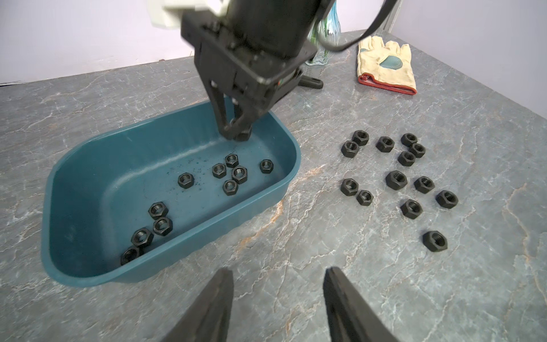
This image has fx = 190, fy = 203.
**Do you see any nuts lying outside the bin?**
Yes, there are several black nuts on the surface to the right of the bin.

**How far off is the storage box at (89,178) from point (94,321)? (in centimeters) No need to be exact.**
14 centimetres

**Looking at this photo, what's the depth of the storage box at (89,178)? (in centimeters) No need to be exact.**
23 centimetres

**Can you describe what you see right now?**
A dark robotic gripper is reaching into a blue-green bin holding some black nuts, with more black nuts scattered on the grey surface to the right and a glove lying farther back.

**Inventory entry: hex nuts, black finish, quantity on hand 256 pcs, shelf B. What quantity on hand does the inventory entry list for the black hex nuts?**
256 pcs

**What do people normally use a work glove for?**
It is worn to protect the hand while working.

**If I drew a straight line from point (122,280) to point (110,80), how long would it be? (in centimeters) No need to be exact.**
41 centimetres

